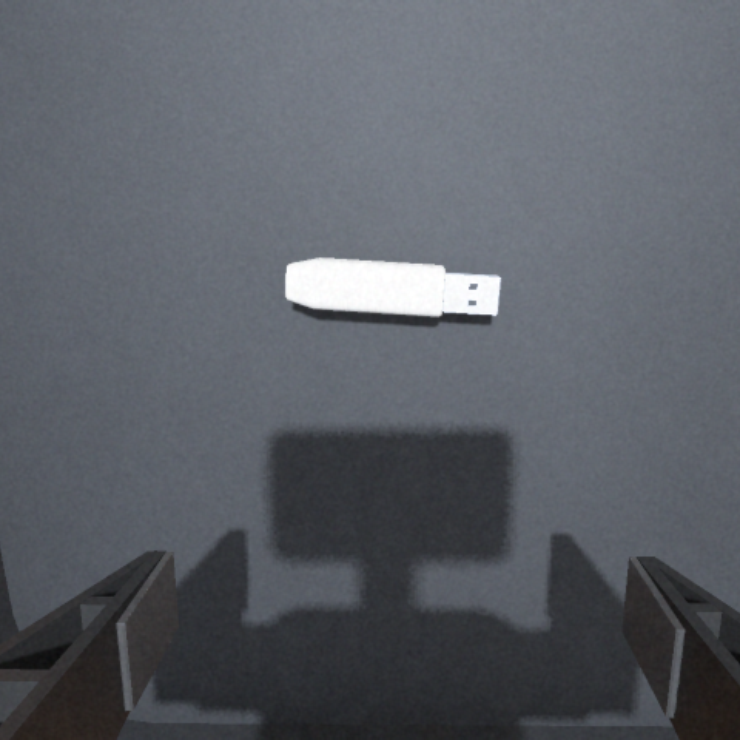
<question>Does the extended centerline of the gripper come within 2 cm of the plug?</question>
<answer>no</answer>
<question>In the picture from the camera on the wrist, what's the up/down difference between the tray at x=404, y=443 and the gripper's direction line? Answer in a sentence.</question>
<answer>On the wrist cam picture, the tray is away from where the fingers aim, vertically, by 0.7 cm up.</answer>
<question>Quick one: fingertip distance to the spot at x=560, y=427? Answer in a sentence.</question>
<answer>The straight-line distance between the gripper tips and the spot at x=560, y=427 is 6.6 cm.</answer>
